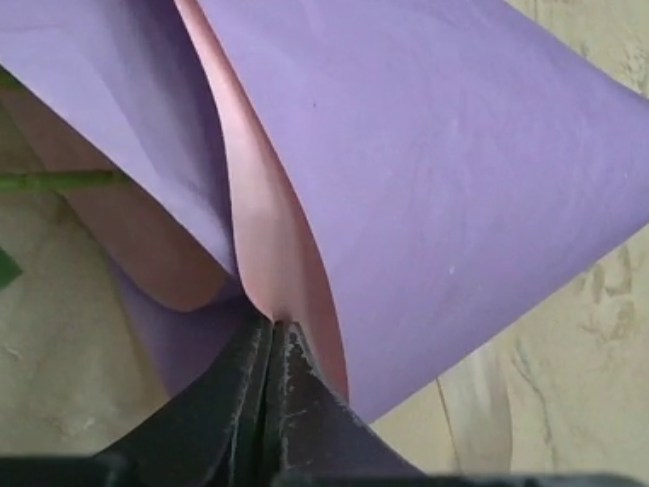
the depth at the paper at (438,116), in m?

0.150 m, roughly.

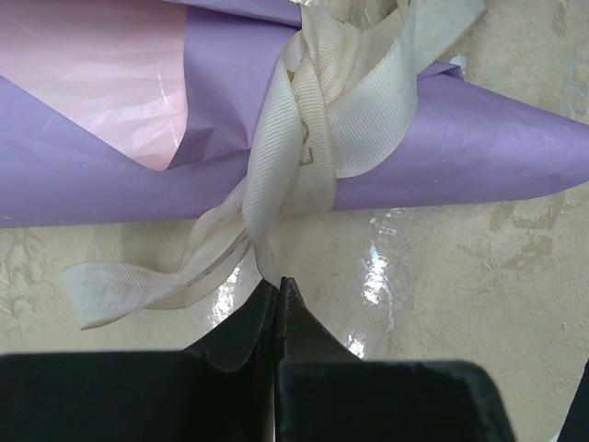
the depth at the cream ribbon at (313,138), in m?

0.108 m, roughly.

